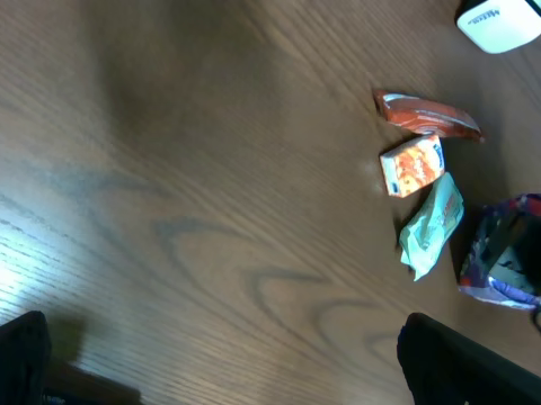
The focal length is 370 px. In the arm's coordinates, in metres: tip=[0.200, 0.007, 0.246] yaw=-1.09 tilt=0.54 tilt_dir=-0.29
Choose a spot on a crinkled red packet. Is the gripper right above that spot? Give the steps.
Crinkled red packet: at (427, 117)
Going straight down, the gripper lands at: (112, 218)
Offset right in the picture ≈ 0.344 m
Offset up in the picture ≈ 0.108 m
Picture right, in the arm's axes = (cos(yaw), sin(yaw)) = (cos(-1.09), sin(-1.09)) = (0.462, -0.887)
Picture up, in the arm's axes = (-sin(yaw), cos(yaw)) = (0.887, 0.462)
Move = offset right × picture right + offset up × picture up = 0.344 × (0.462, -0.887) + 0.108 × (0.887, 0.462) = (0.255, -0.255) m
New position = tip + move = (0.200, 0.007) + (0.255, -0.255) = (0.455, -0.248) m
Distance to move = √(0.255² + (-0.255)²) = 0.361 m
Lined up (within 0.02 m)? 0.361 ≥ 0.02, so no
